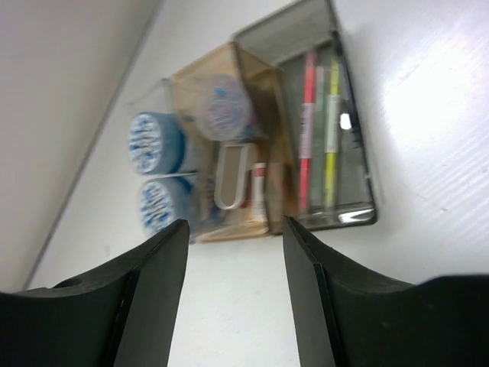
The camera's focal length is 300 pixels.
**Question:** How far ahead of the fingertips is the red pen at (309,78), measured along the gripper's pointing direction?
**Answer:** 16.7cm

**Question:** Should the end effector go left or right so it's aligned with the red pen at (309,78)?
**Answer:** right

